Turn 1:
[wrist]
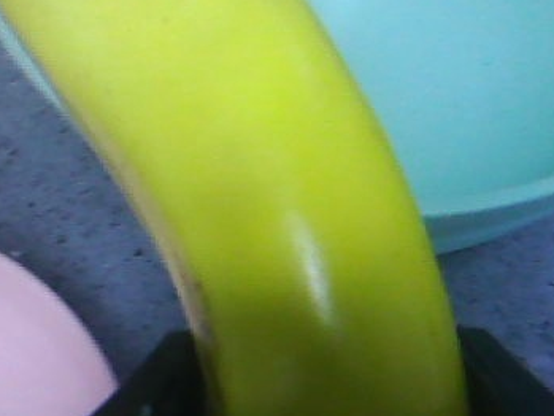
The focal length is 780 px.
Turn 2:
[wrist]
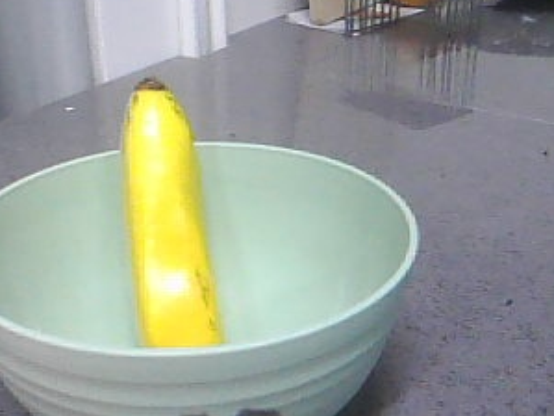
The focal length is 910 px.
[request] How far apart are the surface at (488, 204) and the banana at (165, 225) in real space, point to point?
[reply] The direct distance between the surface at (488, 204) and the banana at (165, 225) works out to 28 cm.
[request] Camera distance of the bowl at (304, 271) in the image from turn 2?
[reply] The estimated depth of the bowl at (304, 271) in the image from turn 2 from the camera is 46 cm.
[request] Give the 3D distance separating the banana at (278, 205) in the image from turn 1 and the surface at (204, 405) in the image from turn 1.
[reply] In the real scene, the banana at (278, 205) in the image from turn 1 and the surface at (204, 405) in the image from turn 1 are separated by 3 cm, point to point.
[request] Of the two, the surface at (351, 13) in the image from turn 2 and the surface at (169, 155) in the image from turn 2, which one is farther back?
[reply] Between the surface at (351, 13) in the image from turn 2 and the surface at (169, 155) in the image from turn 2, the greater distance from the camera belongs to the surface at (351, 13) in the image from turn 2.
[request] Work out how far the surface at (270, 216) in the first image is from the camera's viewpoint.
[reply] The image puts the surface at (270, 216) in the first image at a depth of 9 cm.
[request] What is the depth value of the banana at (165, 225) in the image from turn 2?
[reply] The image puts the banana at (165, 225) in the image from turn 2 at a depth of 43 cm.
